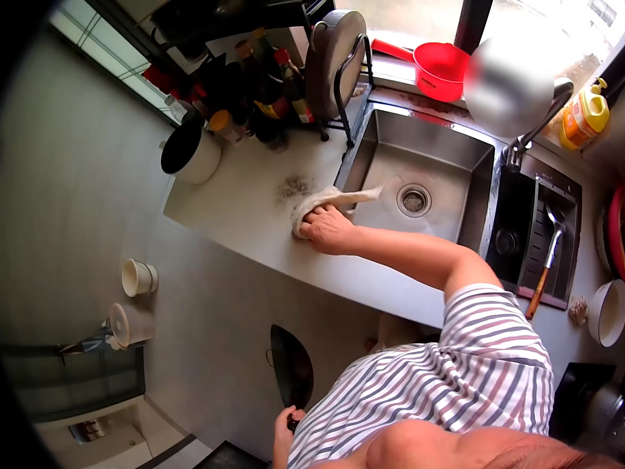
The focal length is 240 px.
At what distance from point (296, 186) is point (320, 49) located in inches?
13.80

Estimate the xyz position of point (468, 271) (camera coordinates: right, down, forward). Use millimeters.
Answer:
(218, 53, 284)

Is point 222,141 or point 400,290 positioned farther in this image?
point 222,141

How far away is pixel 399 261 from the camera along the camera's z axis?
0.37 m

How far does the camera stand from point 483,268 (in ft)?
0.92

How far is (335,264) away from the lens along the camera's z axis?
525 millimetres

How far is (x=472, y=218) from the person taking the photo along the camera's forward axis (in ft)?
1.86

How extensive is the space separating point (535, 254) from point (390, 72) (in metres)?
0.68

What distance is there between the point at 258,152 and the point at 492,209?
64.6 centimetres

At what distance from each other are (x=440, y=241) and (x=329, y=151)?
1.237 ft

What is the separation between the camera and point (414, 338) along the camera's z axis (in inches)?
22.31

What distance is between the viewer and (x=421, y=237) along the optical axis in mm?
375

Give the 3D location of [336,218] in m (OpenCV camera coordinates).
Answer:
(0.045, -0.030, 0.455)

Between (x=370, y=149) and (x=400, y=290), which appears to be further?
(x=370, y=149)

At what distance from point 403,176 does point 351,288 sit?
43.4 cm

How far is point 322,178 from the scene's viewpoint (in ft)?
1.95

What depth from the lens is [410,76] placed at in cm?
53.5

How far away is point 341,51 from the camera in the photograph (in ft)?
1.24

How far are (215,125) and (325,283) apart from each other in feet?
1.78

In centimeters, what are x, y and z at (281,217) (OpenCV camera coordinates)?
(-7.8, -4.1, 60.2)
